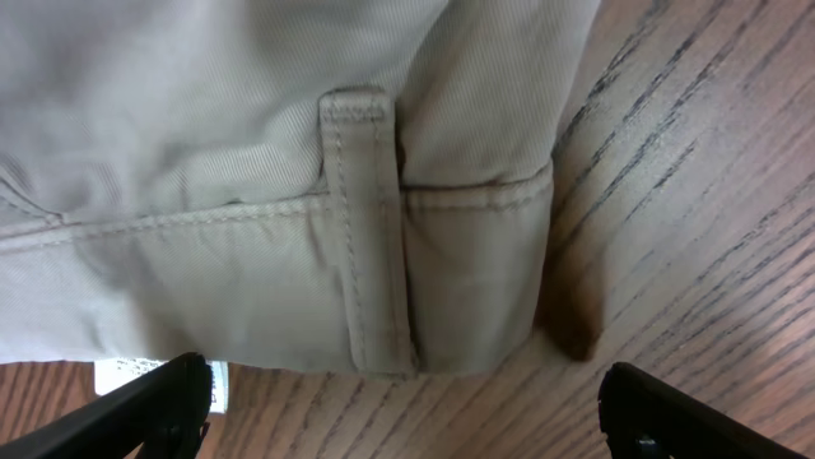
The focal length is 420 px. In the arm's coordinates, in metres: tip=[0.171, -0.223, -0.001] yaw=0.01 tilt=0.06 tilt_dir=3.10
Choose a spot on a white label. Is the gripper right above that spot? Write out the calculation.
White label: pixel (117, 371)
Where the gripper would land: (405, 373)
Gap right in the picture ≈ -0.078 m
Gap up in the picture ≈ -0.012 m
Picture right, in the arm's axes = (cos(yaw), sin(yaw)) = (cos(0.01), sin(0.01)) = (1.000, 0.010)
Picture up, in the arm's axes = (-sin(yaw), cos(yaw)) = (-0.010, 1.000)
Move = gap right × picture right + gap up × picture up = -0.078 × (1.000, 0.010) + (-0.012) × (-0.010, 1.000) = (-0.078, -0.013) m
Goal = tip + move = (0.171, -0.223) + (-0.078, -0.013) = (0.093, -0.236) m
Distance to move = √((-0.078)² + (-0.013)²) = 0.079 m
Lined up (within 0.02 m)? 0.079 ≥ 0.02, so no
